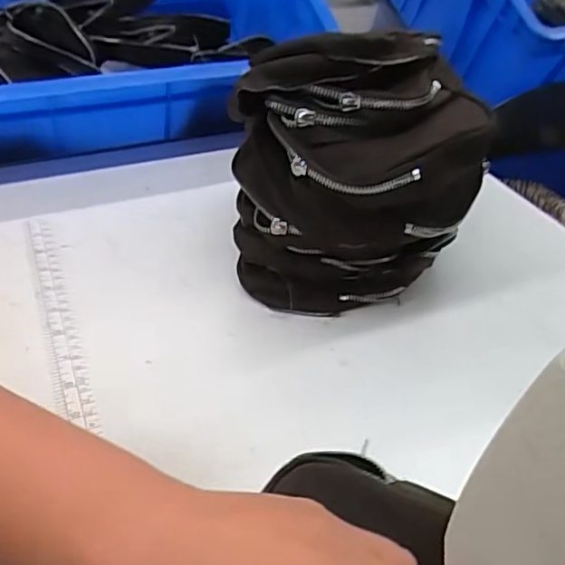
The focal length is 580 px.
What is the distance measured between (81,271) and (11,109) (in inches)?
7.66

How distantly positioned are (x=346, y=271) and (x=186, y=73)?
0.281m

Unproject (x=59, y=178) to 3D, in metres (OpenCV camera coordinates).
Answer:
(-0.215, -0.100, 0.562)

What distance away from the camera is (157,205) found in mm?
538

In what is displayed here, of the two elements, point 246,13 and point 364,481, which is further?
point 246,13

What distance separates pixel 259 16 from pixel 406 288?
2.109 feet

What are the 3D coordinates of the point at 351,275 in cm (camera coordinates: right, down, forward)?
(5.2, -0.5, 43.5)

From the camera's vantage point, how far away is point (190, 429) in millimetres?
345

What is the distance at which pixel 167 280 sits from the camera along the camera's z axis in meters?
0.450

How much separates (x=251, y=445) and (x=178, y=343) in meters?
0.093

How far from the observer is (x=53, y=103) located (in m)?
0.543

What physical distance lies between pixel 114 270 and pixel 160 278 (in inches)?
1.55

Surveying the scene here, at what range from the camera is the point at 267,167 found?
411 mm

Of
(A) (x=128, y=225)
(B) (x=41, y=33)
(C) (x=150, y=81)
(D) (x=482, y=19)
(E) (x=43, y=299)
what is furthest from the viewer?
(D) (x=482, y=19)

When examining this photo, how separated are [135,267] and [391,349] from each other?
0.689 feet

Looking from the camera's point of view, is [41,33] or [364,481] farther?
[41,33]

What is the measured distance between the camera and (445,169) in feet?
1.280

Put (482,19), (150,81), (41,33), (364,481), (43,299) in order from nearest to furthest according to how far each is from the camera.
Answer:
1. (364,481)
2. (43,299)
3. (150,81)
4. (41,33)
5. (482,19)

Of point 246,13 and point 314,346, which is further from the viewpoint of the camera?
point 246,13

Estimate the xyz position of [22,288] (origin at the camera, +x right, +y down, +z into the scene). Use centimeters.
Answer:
(-19.6, 0.4, 44.0)

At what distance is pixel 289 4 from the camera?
2.825 feet

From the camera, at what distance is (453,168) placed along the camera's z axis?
393mm

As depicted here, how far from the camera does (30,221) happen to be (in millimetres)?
498
